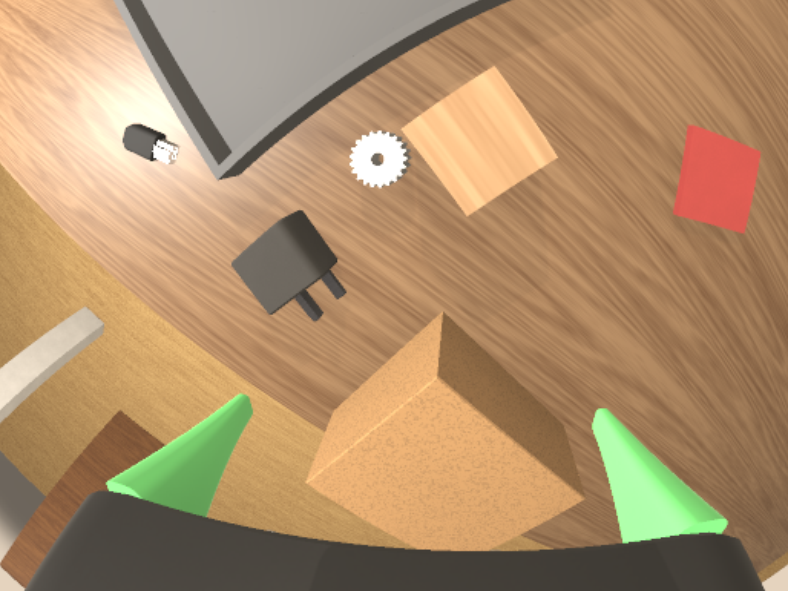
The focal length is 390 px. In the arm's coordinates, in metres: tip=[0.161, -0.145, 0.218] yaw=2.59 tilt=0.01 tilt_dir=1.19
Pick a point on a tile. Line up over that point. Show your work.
Tile: at (716, 180)
Going straight down, the gripper lands at: (437, 275)
Error right in the image ≈ 0.161 m
Error up in the image ≈ 0.073 m
Image right, in the arm's axes = (cos(yaw), sin(yaw)) = (cos(2.59), sin(2.59)) = (-0.852, 0.524)
Image up, in the arm's axes = (-sin(yaw), cos(yaw)) = (-0.524, -0.852)
Move = error right * image right + error up * image up = 0.161 * (-0.852, 0.524) + 0.073 * (-0.524, -0.852) = (-0.175, 0.022) m
Target = tip + move = (0.161, -0.145) + (-0.175, 0.022) = (-0.014, -0.123) m
Length of the move = sqrt((-0.175)^2 + 0.022^2) = 0.176 m
Lined up to begin with (within 0.02 m)? 0.176 >= 0.02, so no
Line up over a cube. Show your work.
Cube: at (480, 140)
Going straight down, the gripper lands at: (437, 275)
Error right in the image ≈ 0.019 m
Error up in the image ≈ 0.075 m
Image right, in the arm's axes = (cos(yaw), sin(yaw)) = (cos(2.59), sin(2.59)) = (-0.852, 0.524)
Image up, in the arm's axes = (-sin(yaw), cos(yaw)) = (-0.524, -0.852)
Move = error right * image right + error up * image up = 0.019 * (-0.852, 0.524) + 0.075 * (-0.524, -0.852) = (-0.055, -0.054) m
Target = tip + move = (0.161, -0.145) + (-0.055, -0.054) = (0.106, -0.199) m
Length of the move = sqrt((-0.055)^2 + (-0.054)^2) = 0.077 m
Lined up to begin with (within 0.02 m)? 0.077 >= 0.02, so no
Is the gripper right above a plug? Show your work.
Plug: at (288, 266)
Going straight down, the gripper lands at: (437, 275)
Error right in the image ≈ -0.074 m
Error up in the image ≈ 0.015 m
Image right, in the arm's axes = (cos(yaw), sin(yaw)) = (cos(2.59), sin(2.59)) = (-0.852, 0.524)
Image up, in the arm's axes = (-sin(yaw), cos(yaw)) = (-0.524, -0.852)
Move = error right * image right + error up * image up = -0.074 * (-0.852, 0.524) + 0.015 * (-0.524, -0.852) = (0.055, -0.052) m
Target = tip + move = (0.161, -0.145) + (0.055, -0.052) = (0.216, -0.197) m
Length of the move = sqrt(0.055^2 + (-0.052)^2) = 0.076 m
Lined up (within 0.02 m)? 0.076 >= 0.02, so no
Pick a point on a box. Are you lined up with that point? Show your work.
Box: at (446, 449)
Going straight down, the gripper lands at: (437, 275)
Error right in the image ≈ 0.009 m
Error up in the image ≈ -0.064 m
Image right, in the arm's axes = (cos(yaw), sin(yaw)) = (cos(2.59), sin(2.59)) = (-0.852, 0.524)
Image up, in the arm's axes = (-sin(yaw), cos(yaw)) = (-0.524, -0.852)
Move = error right * image right + error up * image up = 0.009 * (-0.852, 0.524) + (-0.064) * (-0.524, -0.852) = (0.026, 0.059) m
Target = tip + move = (0.161, -0.145) + (0.026, 0.059) = (0.187, -0.086) m
Length of the move = sqrt(0.026^2 + 0.059^2) = 0.064 m
Lined up (within 0.02 m)? 0.064 >= 0.02, so no
